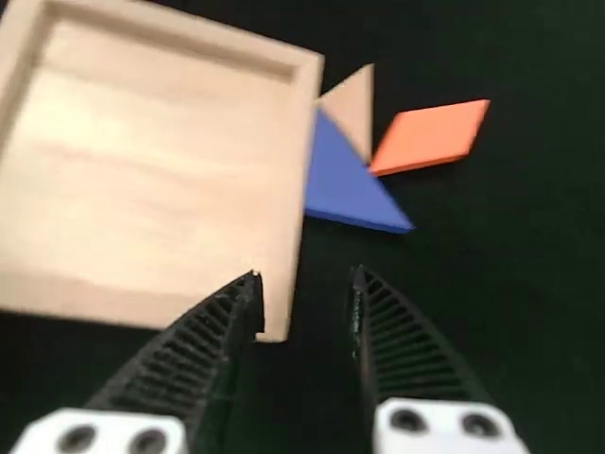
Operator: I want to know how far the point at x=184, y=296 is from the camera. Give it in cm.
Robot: 15.1 centimetres
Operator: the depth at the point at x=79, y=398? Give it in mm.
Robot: 136 millimetres
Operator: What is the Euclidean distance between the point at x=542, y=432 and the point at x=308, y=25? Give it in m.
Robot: 0.200 metres
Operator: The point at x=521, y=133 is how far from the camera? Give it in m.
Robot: 0.212 metres
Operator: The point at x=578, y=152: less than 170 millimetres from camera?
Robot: no
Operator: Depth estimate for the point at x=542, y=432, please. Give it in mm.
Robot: 171 millimetres
